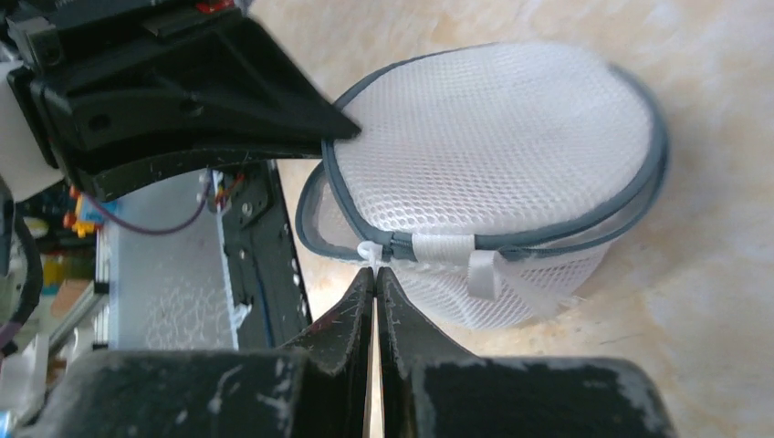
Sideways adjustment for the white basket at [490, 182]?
right: 4.7 centimeters
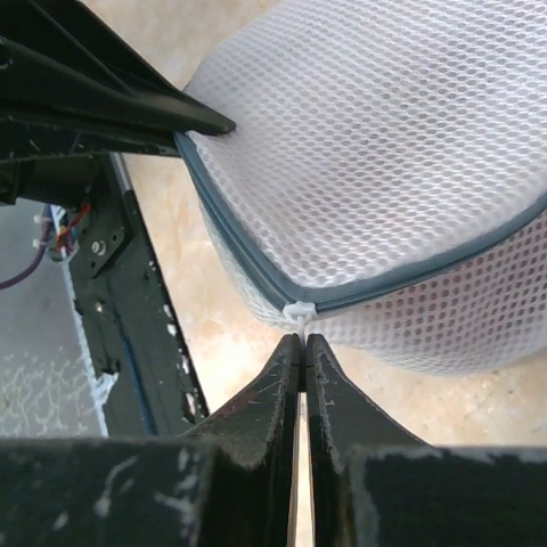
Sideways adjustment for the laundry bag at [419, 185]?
right: 3.6 centimeters
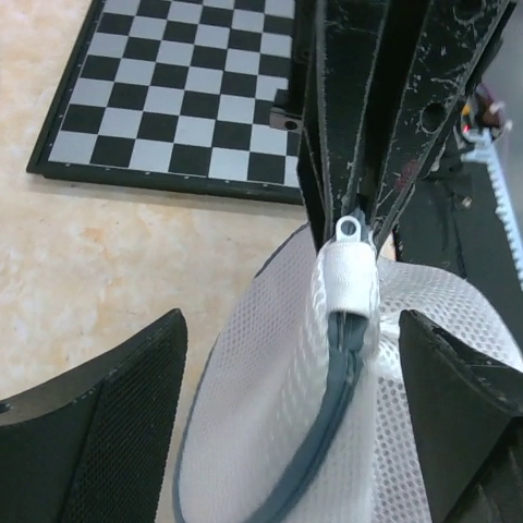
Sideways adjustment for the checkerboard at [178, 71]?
left: 12.2 centimeters
